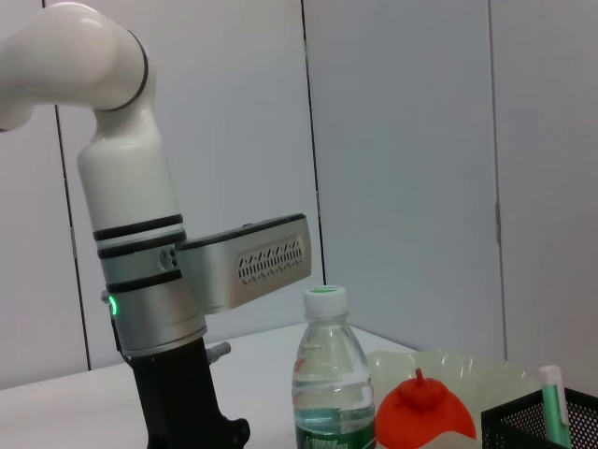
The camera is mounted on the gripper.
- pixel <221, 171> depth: 91.9 centimetres
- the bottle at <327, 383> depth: 39.8 centimetres
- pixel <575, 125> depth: 55.4 centimetres
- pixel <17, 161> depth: 79.4 centimetres
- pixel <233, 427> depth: 39.7 centimetres
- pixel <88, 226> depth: 84.1 centimetres
